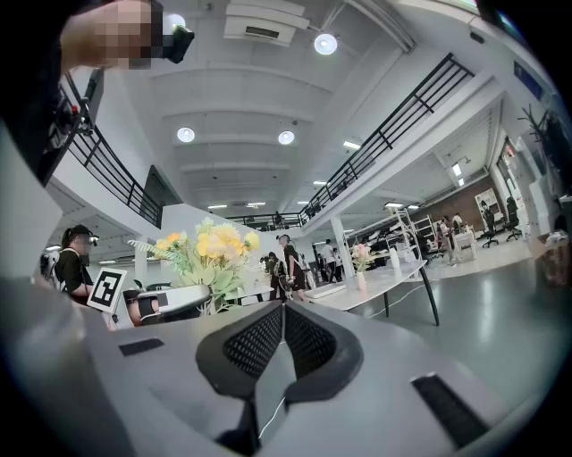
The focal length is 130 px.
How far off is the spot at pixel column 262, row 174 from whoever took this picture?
21.2 feet
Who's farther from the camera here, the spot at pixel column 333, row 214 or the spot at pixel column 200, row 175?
the spot at pixel column 200, row 175
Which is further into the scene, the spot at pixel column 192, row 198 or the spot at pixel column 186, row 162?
the spot at pixel column 192, row 198
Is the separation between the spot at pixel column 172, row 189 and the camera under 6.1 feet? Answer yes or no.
no
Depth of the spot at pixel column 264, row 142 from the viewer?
15.8 feet
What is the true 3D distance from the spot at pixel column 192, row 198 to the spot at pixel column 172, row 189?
7.9 feet
